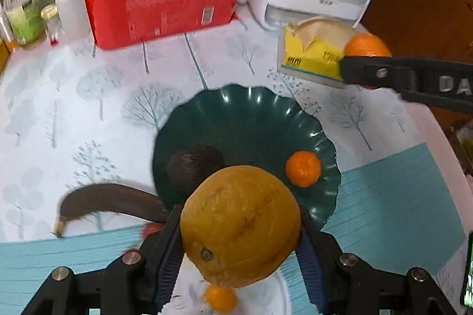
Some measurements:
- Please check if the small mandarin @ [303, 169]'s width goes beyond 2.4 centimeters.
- yes
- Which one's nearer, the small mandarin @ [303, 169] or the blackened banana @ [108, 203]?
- the blackened banana
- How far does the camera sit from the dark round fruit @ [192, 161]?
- 25.4 centimeters
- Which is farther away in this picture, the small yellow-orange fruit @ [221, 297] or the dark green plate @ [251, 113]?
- the dark green plate
